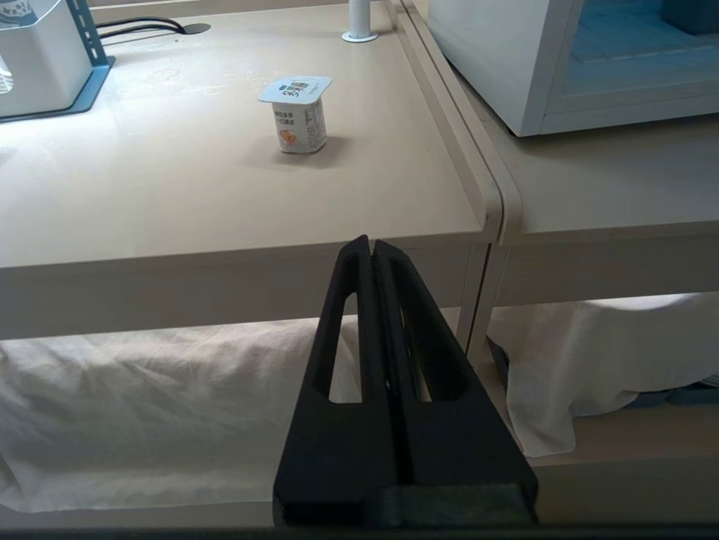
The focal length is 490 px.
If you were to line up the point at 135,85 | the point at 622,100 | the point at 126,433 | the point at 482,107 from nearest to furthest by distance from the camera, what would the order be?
the point at 622,100
the point at 482,107
the point at 135,85
the point at 126,433

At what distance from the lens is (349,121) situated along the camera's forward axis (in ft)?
1.84

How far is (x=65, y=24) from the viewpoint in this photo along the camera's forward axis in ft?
2.02

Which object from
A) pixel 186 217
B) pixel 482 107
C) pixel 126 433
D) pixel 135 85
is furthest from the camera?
pixel 126 433

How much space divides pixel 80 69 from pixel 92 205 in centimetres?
31.5

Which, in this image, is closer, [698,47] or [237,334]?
[698,47]

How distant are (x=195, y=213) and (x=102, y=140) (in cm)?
20.7

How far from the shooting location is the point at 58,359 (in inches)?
28.21

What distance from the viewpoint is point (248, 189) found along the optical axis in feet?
1.53

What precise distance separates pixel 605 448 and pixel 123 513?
0.77 meters

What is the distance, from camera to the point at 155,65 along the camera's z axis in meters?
0.72

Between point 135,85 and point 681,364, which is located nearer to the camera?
point 135,85

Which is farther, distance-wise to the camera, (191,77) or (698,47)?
(191,77)

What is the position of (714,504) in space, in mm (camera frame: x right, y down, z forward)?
(652, 431, 928)

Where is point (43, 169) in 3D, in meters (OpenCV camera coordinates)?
(-0.343, -0.109, 0.507)

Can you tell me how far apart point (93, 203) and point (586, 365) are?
69.0 cm

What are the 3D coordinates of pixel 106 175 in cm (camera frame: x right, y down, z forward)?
(-26.4, -9.8, 49.3)

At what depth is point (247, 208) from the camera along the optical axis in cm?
44.5

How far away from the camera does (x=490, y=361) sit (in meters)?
0.89

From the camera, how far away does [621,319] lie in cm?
69.6

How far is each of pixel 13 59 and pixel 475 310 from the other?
60.3cm

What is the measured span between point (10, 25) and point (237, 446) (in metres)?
0.64

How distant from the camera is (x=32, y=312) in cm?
43.1
